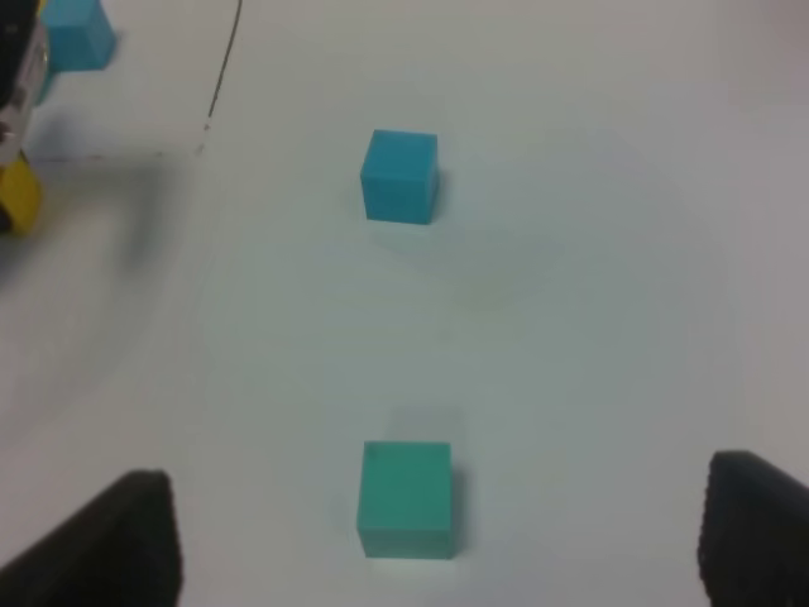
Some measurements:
1. Trimming the image upward from its lower edge, which of the sky-blue cube at pixel [400, 170] or the teal cube at pixel [406, 492] is the first to be trimmed off? Answer in JSON.
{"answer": "the teal cube"}
2. The gripper is over the sky-blue cube at pixel [400, 170] and must go to the yellow block at pixel [20, 190]. Which way across the image should it move, left or right? Answer in JSON.
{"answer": "left"}
3. Sweeping your gaze from the left side of the picture, which of the teal cube at pixel [406, 492] or the yellow block at pixel [20, 190] would you notice earlier? Answer in JSON.
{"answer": "the yellow block"}
